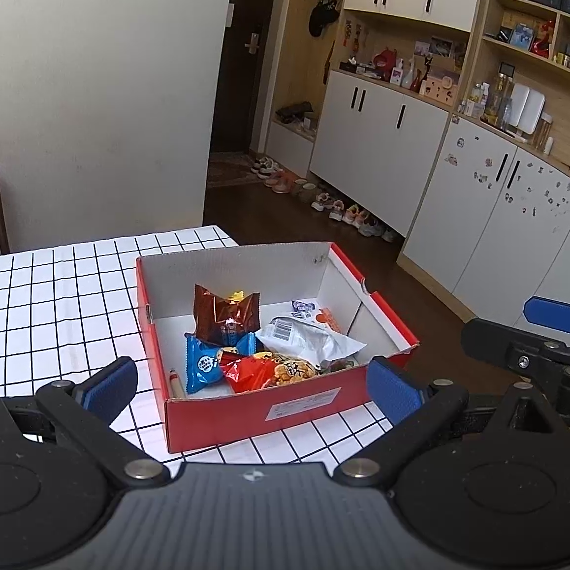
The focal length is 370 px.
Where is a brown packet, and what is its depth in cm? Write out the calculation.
Pixel: (222, 320)
Edges: (193, 313), (259, 322)
Size in the image = √((259 - 193)² + (322 - 313)²) = 67 px
Real size ≈ 8.2 cm
Distance = focal length × real size / size in the image = 370 × 8.2 / 67 = 45.3 cm
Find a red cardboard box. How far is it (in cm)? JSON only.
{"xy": [315, 271], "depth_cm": 55.3}
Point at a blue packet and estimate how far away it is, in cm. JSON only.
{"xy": [203, 371], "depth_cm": 41.1}
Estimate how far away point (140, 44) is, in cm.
99.1
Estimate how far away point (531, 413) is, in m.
0.075
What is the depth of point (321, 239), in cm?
226.5
